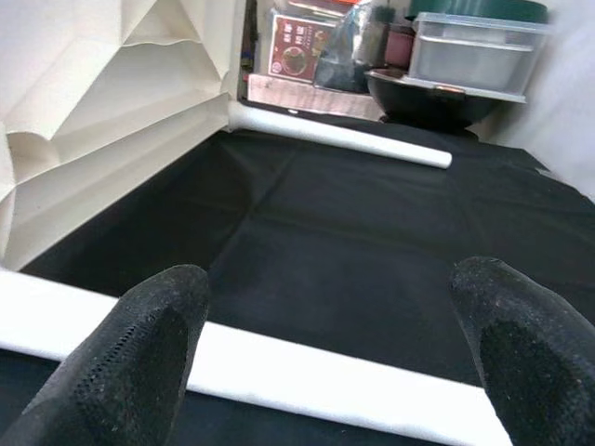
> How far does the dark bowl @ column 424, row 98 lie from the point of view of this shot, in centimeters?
Roughly 84.4 cm from the viewpoint.
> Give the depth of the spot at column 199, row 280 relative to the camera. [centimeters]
9.0 cm.
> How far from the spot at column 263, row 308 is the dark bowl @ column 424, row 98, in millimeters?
My estimate is 741 mm.
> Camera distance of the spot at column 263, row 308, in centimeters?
25.9 cm from the camera.
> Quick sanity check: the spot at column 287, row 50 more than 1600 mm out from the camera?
no
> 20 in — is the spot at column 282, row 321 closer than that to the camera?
yes
